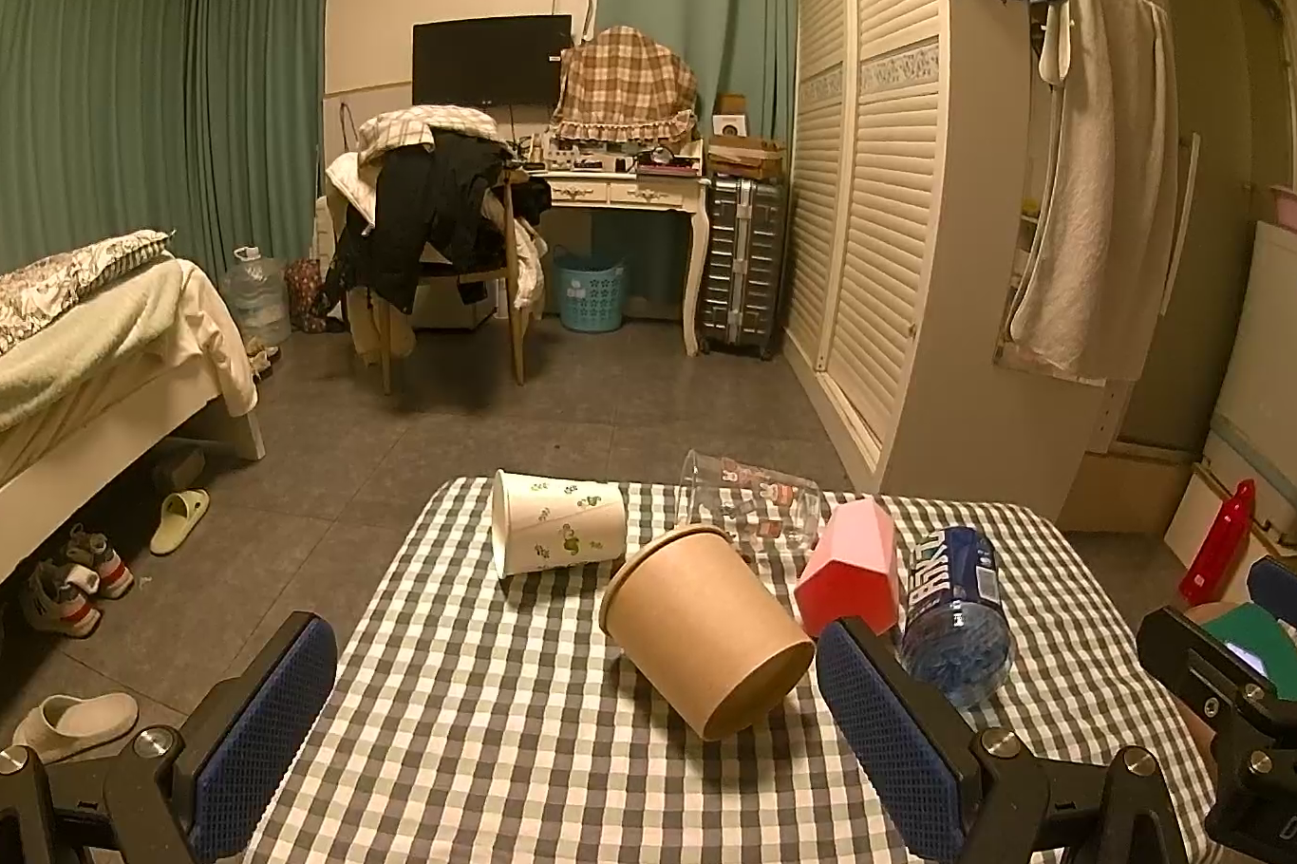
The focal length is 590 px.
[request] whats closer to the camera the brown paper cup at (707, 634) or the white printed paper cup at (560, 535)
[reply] I'd say the brown paper cup.
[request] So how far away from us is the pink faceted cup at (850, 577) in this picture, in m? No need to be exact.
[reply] Somewhere near 0.31 m.
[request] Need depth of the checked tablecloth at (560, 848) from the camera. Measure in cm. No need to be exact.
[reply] The camera is 22 cm from the checked tablecloth at (560, 848).
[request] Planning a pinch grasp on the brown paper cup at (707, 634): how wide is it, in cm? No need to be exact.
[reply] Looks like 8 cm.
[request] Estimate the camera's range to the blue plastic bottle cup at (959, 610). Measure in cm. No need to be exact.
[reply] Looks like 27 cm.
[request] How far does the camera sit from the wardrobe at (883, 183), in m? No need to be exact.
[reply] It's roughly 1.33 m from the lens.
